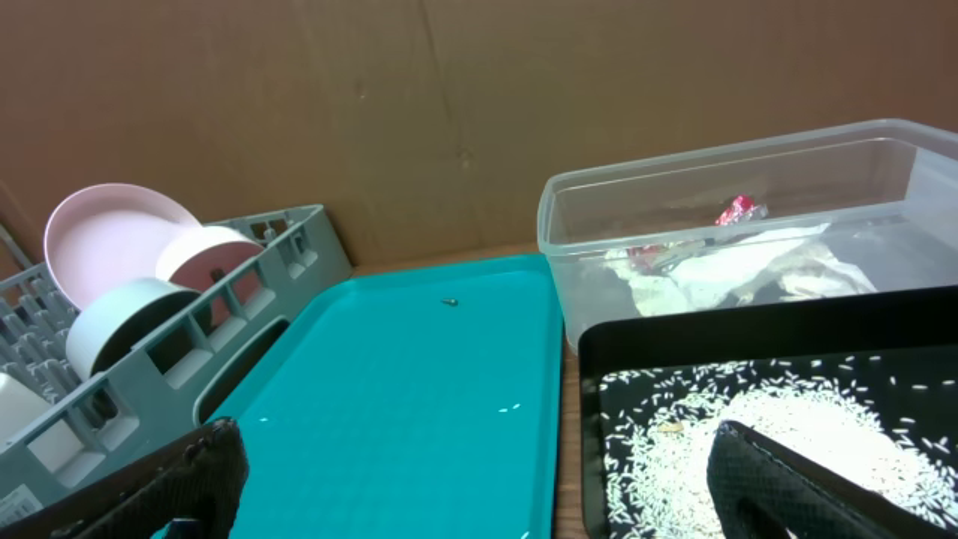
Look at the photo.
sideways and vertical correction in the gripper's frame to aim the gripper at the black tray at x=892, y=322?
28cm right, 10cm down
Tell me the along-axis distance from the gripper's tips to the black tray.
21cm
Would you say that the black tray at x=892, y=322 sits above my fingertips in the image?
yes
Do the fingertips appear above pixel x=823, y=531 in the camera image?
yes
